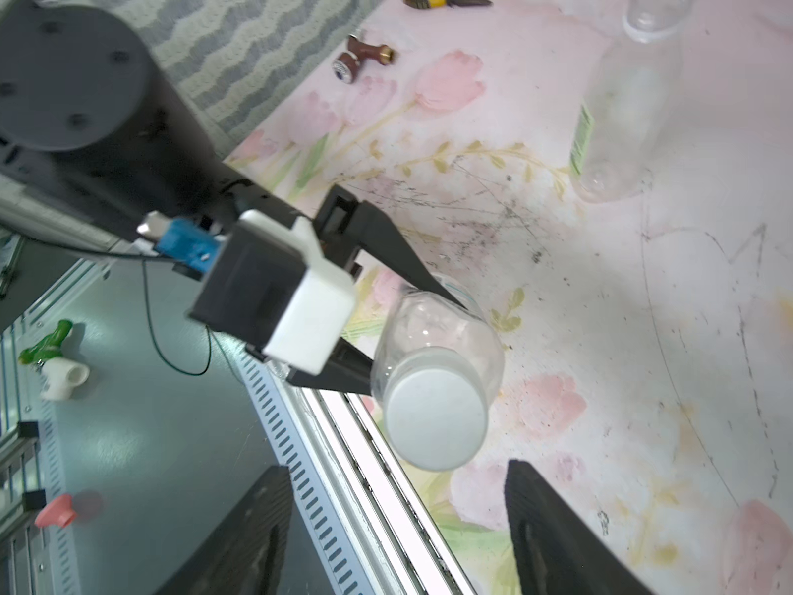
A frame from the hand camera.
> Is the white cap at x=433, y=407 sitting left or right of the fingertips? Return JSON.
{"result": "right"}
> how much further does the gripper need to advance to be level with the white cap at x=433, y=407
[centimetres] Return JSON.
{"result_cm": 2.7}
